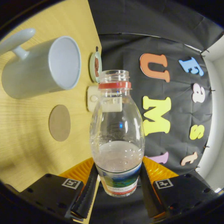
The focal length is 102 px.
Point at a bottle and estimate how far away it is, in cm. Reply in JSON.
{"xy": [117, 130], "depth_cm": 9.0}
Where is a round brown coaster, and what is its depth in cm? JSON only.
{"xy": [59, 123], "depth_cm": 25.1}
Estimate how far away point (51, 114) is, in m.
0.216
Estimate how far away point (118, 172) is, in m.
0.092
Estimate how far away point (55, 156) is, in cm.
20.7
